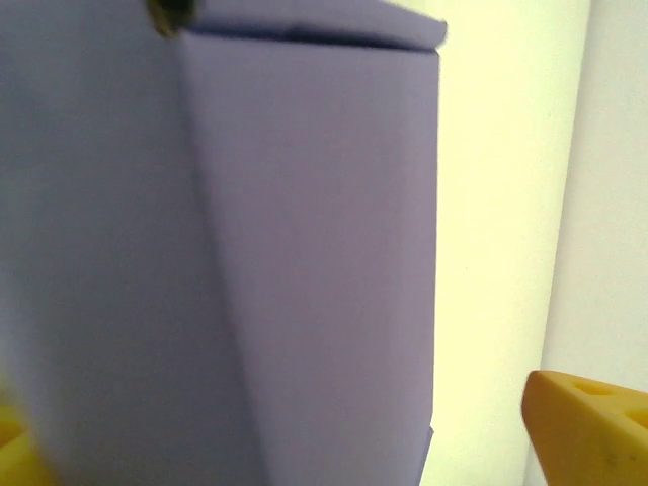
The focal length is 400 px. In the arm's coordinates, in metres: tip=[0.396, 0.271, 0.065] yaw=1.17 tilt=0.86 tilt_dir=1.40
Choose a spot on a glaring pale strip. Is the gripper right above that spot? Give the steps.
Glaring pale strip: at (496, 203)
Going straight down, the gripper lands at: (219, 331)
Error right in the picture ≈ 0.222 m
Error up in the picture ≈ 0.010 m
Picture right, in the arm's axes = (cos(yaw), sin(yaw)) = (cos(1.17), sin(1.17)) = (0.390, 0.921)
Picture up, in the arm's axes = (-sin(yaw), cos(yaw)) = (-0.921, 0.390)
Move = error right × picture right + error up × picture up = 0.222 × (0.390, 0.921) + 0.010 × (-0.921, 0.390) = (0.077, 0.208) m
New position = tip + move = (0.396, 0.271) + (0.077, 0.208) = (0.473, 0.479) m
Length of the move = √(0.077² + 0.208²) = 0.222 m
Lined up (within 0.02 m)? 0.222 ≥ 0.02, so no
